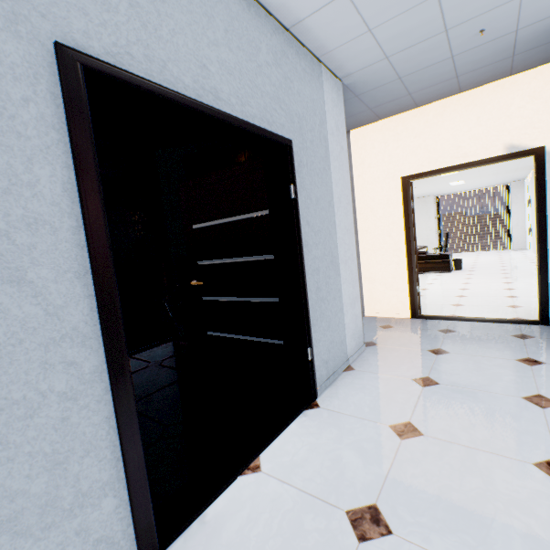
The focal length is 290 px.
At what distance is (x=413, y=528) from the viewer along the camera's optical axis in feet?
4.28

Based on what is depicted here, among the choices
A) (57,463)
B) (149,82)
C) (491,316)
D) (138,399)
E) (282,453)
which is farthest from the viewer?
(491,316)

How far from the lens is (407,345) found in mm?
3403

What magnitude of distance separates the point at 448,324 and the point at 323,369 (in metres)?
2.35

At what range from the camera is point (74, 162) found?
110 cm

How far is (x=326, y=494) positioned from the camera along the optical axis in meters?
1.53

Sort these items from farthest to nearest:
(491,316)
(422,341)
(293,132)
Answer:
(491,316), (422,341), (293,132)

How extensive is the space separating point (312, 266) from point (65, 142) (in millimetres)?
1857

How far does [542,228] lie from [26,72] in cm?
470

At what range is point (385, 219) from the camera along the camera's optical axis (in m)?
4.50

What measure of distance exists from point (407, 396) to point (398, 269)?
2522mm

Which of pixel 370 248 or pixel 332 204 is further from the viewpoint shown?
pixel 370 248

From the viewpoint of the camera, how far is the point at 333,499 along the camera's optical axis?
150 centimetres

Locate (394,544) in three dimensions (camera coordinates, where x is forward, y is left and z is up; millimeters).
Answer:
(1247, -509, -1143)

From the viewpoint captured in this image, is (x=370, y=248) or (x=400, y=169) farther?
(x=370, y=248)

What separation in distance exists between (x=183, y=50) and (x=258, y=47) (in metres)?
0.74

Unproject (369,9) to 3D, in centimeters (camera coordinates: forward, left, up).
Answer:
(219, -72, 201)

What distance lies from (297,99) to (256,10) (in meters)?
0.63

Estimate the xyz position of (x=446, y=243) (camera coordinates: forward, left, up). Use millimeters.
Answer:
(9692, -5721, 1058)

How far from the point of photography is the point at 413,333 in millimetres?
3810

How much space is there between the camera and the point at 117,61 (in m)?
1.24

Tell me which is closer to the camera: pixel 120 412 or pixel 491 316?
pixel 120 412

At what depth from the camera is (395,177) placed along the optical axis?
4.33m
